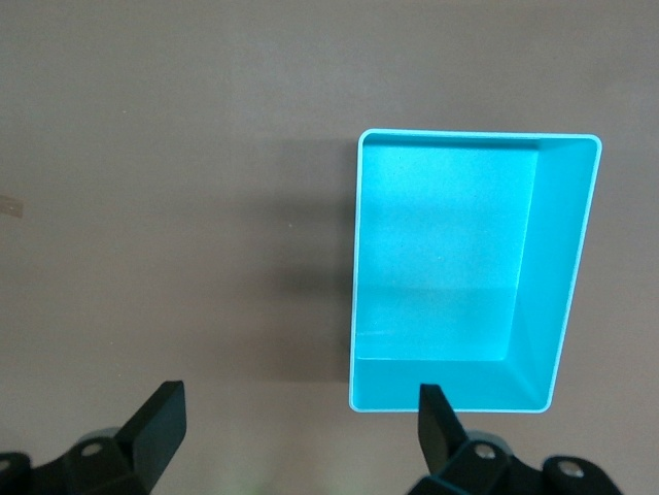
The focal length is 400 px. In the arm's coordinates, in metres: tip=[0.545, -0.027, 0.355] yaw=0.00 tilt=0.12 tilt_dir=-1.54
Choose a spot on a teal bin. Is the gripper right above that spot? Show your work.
Teal bin: at (472, 219)
Where the gripper would land: (319, 229)
Offset right in the picture: about 0.195 m
Offset up in the picture: about 0.010 m
Picture right, in the arm's axes = (cos(yaw), sin(yaw)) = (cos(0.00), sin(0.00)) = (1.000, 0.000)
Picture up, in the arm's axes = (-sin(yaw), cos(yaw)) = (0.000, 1.000)
Move = offset right * picture right + offset up * picture up = 0.195 * (1.000, 0.000) + 0.010 * (0.000, 1.000) = (0.195, 0.010) m
Goal = tip + move = (0.545, -0.027) + (0.195, 0.010) = (0.740, -0.017) m
Length of the move = sqrt(0.195^2 + 0.010^2) = 0.195 m
Lined up (within 0.02 m)? 0.195 >= 0.02, so no
